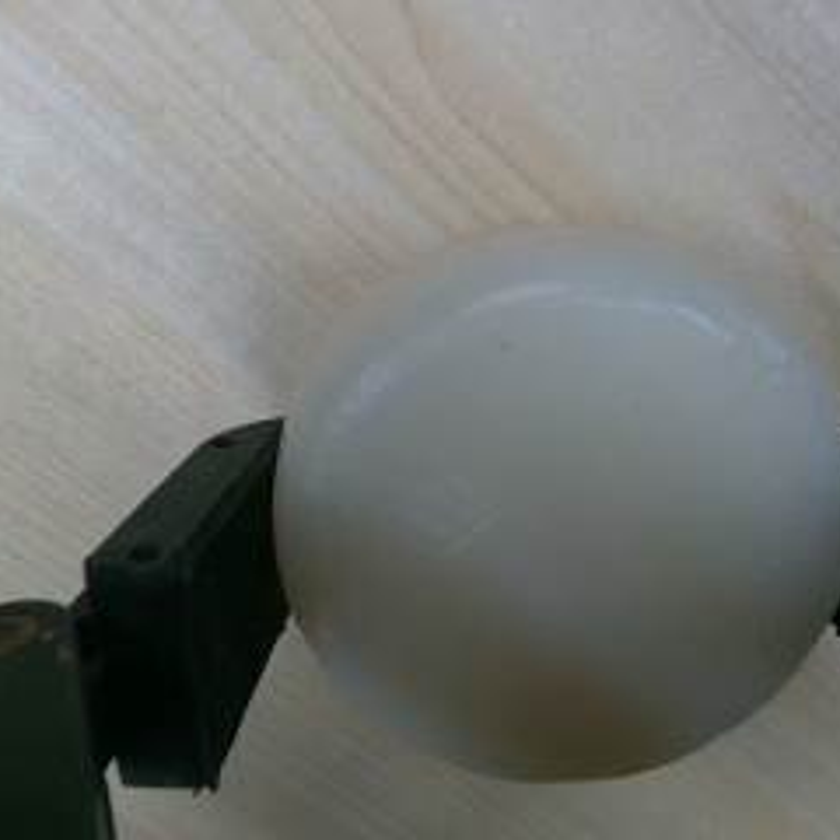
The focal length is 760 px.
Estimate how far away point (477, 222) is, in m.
0.106
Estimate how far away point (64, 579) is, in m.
0.123
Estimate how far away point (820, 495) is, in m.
0.078
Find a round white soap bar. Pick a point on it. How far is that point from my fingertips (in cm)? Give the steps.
Where the fingertips would meet: at (544, 478), depth: about 11.2 cm
Round white soap bar: at (565, 495), depth: about 7.4 cm
Forward = object depth - fingertip depth = 7.4 - 11.2 = -3.8 cm
Right of the fingertips: about -0.1 cm
Down from the fingertips: about -0.1 cm
Total distance = sqrt(forward^2 + right^2 + down^2) = sqrt((-3.8)^2 + (-0.1)^2 + (-0.1)^2) = 3.8 cm
